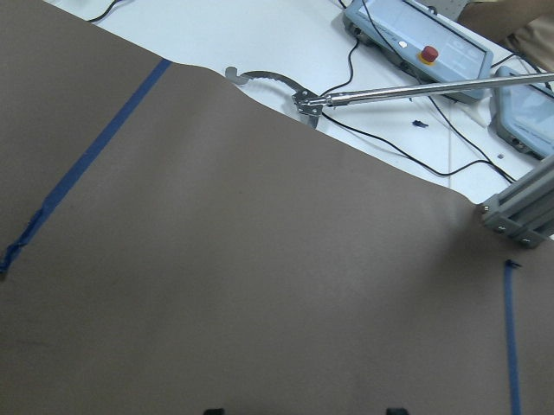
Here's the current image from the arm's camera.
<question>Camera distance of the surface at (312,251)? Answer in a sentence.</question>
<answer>The surface at (312,251) sits about 33.9 cm away.</answer>
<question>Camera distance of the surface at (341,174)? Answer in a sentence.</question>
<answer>The surface at (341,174) sits about 39.8 cm away.</answer>
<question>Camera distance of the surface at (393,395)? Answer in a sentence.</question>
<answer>The surface at (393,395) sits about 29.2 cm away.</answer>
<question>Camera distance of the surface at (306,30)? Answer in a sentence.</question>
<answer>The surface at (306,30) sits about 71.9 cm away.</answer>
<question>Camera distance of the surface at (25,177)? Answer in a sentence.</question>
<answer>The surface at (25,177) sits about 28.9 cm away.</answer>
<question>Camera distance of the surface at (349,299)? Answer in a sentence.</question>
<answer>The surface at (349,299) sits about 32.5 cm away.</answer>
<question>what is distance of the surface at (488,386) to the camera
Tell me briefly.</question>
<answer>Roughly 32.5 cm.</answer>
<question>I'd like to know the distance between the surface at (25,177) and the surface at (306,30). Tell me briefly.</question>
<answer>Close to 57.2 cm.</answer>
